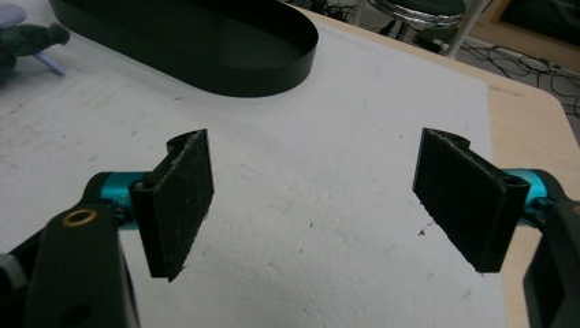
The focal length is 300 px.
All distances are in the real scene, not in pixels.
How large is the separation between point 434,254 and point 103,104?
26.6 cm

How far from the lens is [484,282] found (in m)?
0.183

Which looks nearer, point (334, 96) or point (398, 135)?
point (398, 135)

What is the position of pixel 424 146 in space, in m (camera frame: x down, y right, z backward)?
(-0.006, 0.049, -0.107)

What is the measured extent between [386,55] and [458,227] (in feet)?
1.044

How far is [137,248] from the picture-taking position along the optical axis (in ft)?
0.540

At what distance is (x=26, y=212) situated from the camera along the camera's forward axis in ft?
0.551

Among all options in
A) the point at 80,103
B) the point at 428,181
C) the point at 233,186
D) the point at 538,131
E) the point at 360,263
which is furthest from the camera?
the point at 538,131

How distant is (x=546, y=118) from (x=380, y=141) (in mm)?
262

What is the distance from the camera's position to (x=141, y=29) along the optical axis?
0.314 meters

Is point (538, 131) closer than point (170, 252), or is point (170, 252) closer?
point (170, 252)

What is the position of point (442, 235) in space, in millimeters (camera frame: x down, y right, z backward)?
(49, 104, -201)

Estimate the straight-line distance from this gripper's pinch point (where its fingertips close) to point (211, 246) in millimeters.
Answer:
90

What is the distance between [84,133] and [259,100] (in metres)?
0.136

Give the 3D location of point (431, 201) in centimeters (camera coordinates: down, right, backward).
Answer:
(1.3, 4.9, -10.2)

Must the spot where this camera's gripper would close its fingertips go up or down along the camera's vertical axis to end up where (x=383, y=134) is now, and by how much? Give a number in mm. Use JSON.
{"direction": "up", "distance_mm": 32}

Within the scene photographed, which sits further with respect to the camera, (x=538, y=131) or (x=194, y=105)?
(x=538, y=131)

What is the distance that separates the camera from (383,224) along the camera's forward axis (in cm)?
20.0

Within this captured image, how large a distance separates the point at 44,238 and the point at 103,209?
12 millimetres

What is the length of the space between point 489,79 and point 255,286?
421 millimetres

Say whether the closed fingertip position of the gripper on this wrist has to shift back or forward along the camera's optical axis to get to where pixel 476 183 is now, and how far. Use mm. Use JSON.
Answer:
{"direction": "back", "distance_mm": 31}

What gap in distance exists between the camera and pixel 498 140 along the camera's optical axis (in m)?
0.314

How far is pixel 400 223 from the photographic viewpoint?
203 mm

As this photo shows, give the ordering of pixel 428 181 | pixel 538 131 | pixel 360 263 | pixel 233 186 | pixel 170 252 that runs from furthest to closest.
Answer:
1. pixel 538 131
2. pixel 233 186
3. pixel 360 263
4. pixel 428 181
5. pixel 170 252

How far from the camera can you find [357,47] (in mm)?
363

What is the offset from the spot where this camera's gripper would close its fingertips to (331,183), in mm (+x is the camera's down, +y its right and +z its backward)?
(8, 22, -104)

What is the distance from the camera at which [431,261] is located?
187 millimetres
